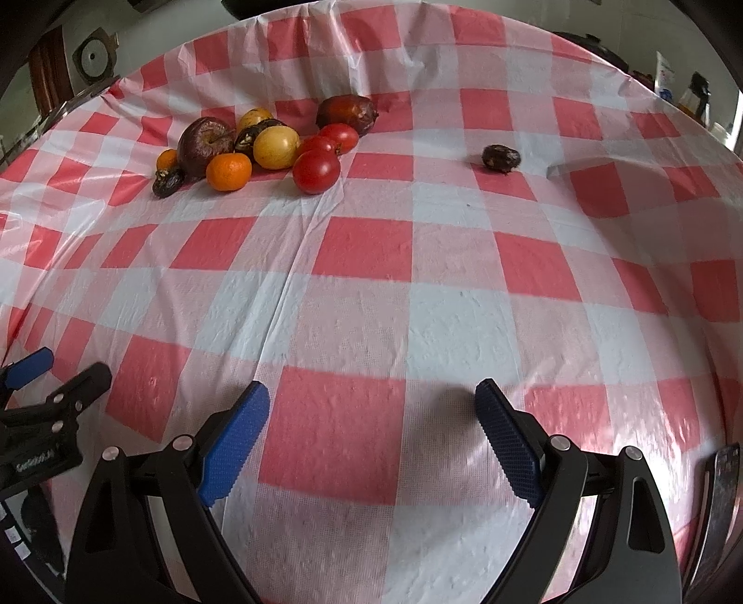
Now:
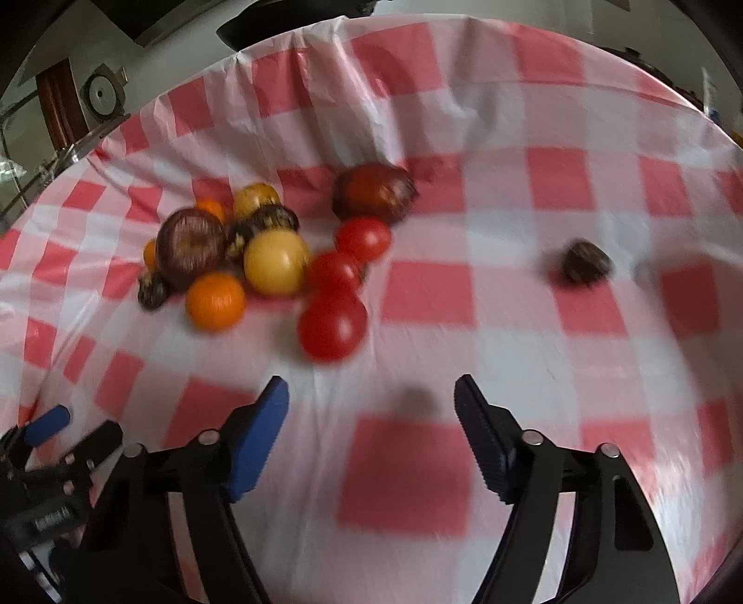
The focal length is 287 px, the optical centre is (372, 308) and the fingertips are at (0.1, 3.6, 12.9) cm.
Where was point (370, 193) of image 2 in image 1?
[345, 110]
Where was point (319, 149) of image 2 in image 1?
[308, 87]
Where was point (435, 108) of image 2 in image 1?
[394, 60]
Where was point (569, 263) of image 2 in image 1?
[486, 155]
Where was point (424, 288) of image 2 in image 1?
[379, 164]
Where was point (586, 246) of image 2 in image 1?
[501, 147]
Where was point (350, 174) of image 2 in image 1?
[330, 99]
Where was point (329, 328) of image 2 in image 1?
[315, 169]
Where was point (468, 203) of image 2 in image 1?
[415, 124]
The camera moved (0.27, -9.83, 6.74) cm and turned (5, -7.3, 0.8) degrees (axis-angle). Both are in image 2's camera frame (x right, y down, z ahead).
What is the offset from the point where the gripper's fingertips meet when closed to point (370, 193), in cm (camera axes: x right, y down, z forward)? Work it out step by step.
Match in image 1: (345, 110)
Lens distortion: too large to triangulate
Depth ≈ 18.9 cm
Right of the camera ≈ -0.1 cm
Down from the camera ≈ -8.0 cm
Offset = (right, down, depth) − fingertips = (-0.1, -8.0, 18.9) − (0.1, 3.6, 12.9) = (-0.2, -11.6, 6.0) cm
Between the fingers? no
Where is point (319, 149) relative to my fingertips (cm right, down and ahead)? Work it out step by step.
Match in image 1: (308, 87)
Lens distortion: too large to triangulate
Depth ≈ 21.6 cm
Right of the camera ≈ -4.6 cm
Down from the camera ≈ -13.7 cm
Offset = (right, down, depth) − fingertips = (-4.6, -13.7, 21.6) − (0.1, 3.6, 12.9) = (-4.7, -17.3, 8.7) cm
Between the fingers? no
